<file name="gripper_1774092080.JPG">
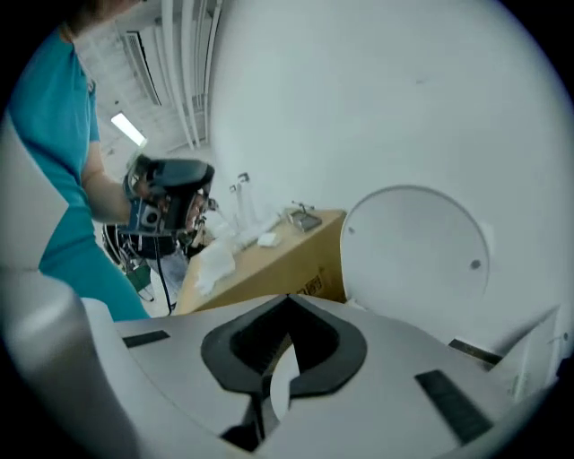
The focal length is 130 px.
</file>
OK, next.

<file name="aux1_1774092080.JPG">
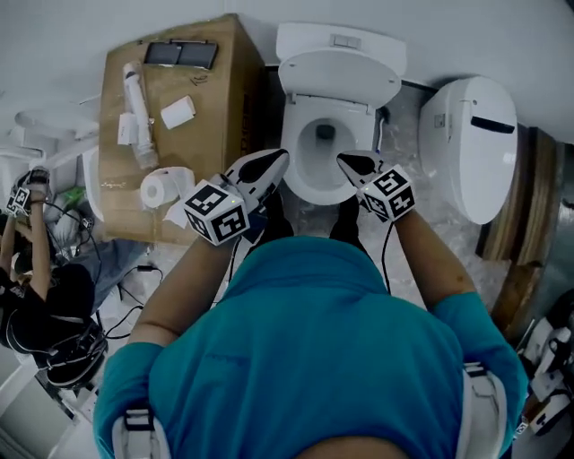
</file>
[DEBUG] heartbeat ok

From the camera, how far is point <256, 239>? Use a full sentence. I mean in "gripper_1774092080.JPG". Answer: The picture puts point <256, 239> at a depth of 0.740 m.
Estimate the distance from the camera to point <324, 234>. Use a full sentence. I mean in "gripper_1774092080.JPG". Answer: Point <324, 234> is at a depth of 0.572 m.
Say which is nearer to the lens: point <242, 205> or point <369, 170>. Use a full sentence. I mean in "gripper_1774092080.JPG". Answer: From the camera's viewpoint, the closer of point <242, 205> and point <369, 170> is point <369, 170>.
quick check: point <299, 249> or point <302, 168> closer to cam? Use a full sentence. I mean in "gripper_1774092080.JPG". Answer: Comparing point <299, 249> with point <302, 168>, the nearer to the camera is point <299, 249>.
